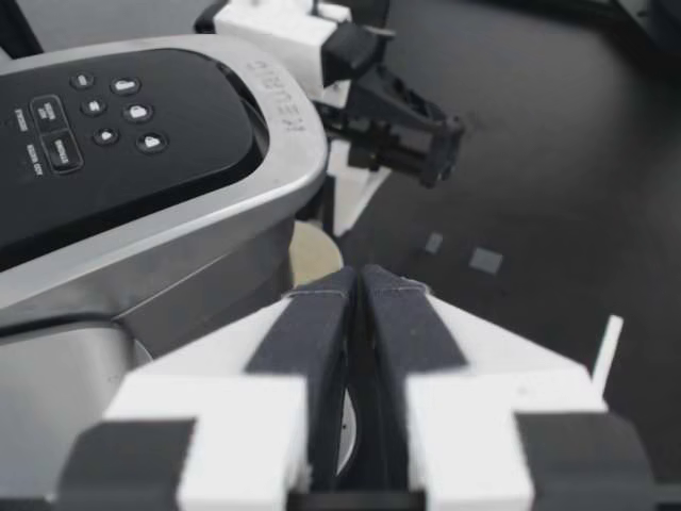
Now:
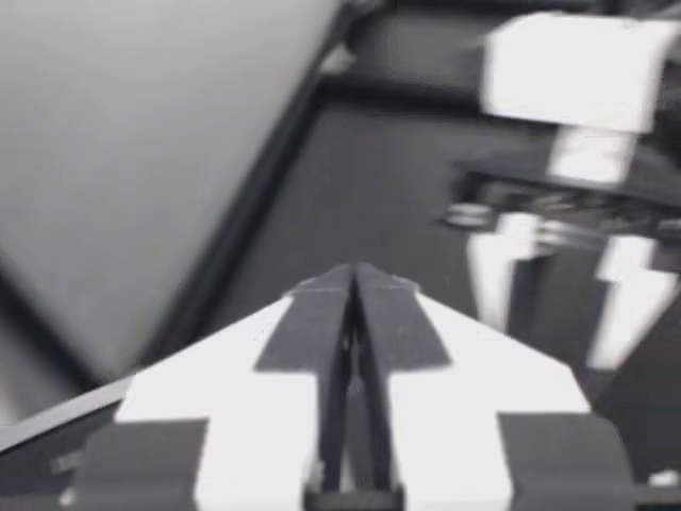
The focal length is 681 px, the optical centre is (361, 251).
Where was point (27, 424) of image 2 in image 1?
[29, 60]
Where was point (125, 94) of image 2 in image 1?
out of view
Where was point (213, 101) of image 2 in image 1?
out of view
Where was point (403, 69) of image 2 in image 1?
out of view
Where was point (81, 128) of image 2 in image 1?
out of view
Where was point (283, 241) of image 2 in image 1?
hidden
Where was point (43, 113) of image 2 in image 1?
out of view
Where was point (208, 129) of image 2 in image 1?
out of view
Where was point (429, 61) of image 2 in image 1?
out of view
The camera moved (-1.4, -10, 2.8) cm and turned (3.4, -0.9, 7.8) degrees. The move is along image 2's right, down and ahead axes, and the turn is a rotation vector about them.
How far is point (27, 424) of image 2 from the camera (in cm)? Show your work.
Same point in image 1: (29, 60)
Lens distortion: small
Corrected for the turn = (29, 60) rotated by (-3.4, 0.9, -7.8) degrees = (27, 149)
Shift in y = 149 - 424 = -275 px
Pixels from centre = 149 - 251 = -102 px
Depth = (focal length · move down - pixels from centre · move ahead) / shift = (681 · (-10) - (-102) · 2.8) / (-275) = (-6810 - (-285.6)) / (-275) = -6524.4 / (-275) = 23.7 cm
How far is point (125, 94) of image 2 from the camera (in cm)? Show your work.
Same point in image 1: out of view, so can't triangulate
Estimated depth ≈ 45.5 cm
